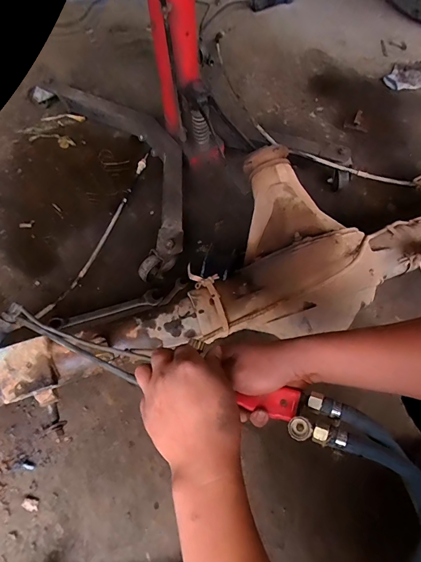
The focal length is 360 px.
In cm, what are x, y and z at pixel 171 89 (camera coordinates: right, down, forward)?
(-9.9, -48.0, 90.2)

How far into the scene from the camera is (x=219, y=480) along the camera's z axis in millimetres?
286

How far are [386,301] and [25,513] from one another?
2.746 feet

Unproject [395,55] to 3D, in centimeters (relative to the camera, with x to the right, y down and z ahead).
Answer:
(66.3, -80.6, 128.9)

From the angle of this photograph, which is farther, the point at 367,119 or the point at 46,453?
the point at 367,119

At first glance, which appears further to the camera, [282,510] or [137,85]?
[137,85]

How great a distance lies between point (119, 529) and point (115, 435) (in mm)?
151

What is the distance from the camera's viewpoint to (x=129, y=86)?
1.209 metres

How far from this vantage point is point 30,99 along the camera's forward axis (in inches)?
44.15

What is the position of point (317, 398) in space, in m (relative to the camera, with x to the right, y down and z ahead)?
(0.112, 0.124, 0.379)

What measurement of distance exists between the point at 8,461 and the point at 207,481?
0.551 metres

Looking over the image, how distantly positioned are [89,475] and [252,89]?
3.920 ft

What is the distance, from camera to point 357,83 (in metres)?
1.206

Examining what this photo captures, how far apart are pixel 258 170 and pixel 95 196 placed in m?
0.485

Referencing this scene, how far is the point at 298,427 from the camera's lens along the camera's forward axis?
1.167 feet

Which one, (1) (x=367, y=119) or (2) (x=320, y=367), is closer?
(2) (x=320, y=367)

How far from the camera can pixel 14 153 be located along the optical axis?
1.034 metres

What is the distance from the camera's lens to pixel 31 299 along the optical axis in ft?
2.721

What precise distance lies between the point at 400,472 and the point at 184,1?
90.0 cm

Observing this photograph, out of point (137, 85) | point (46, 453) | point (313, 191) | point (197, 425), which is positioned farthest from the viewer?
point (137, 85)

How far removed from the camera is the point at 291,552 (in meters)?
0.577

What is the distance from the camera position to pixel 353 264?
1.763ft

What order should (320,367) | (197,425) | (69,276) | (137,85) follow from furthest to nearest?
(137,85) → (69,276) → (320,367) → (197,425)
